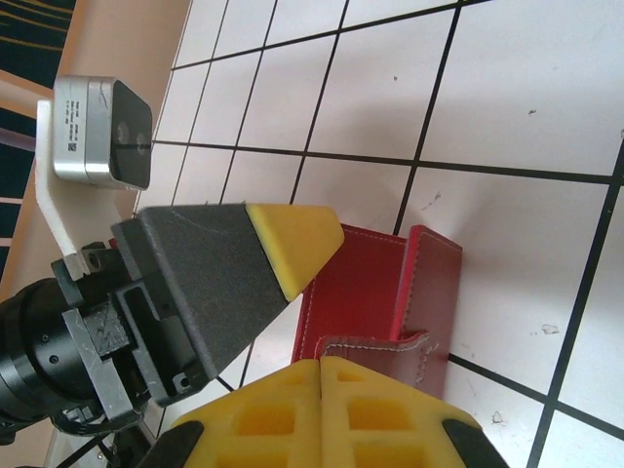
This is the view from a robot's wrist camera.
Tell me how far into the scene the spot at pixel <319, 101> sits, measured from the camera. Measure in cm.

30.3 cm.

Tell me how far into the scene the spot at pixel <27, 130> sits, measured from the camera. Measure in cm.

47.8 cm.

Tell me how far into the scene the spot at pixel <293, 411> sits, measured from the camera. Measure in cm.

6.8 cm.

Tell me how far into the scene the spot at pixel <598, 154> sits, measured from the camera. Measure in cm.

17.0 cm.

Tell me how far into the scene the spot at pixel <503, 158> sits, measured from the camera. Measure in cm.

19.8 cm.

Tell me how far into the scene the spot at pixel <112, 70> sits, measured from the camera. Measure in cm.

52.3 cm.

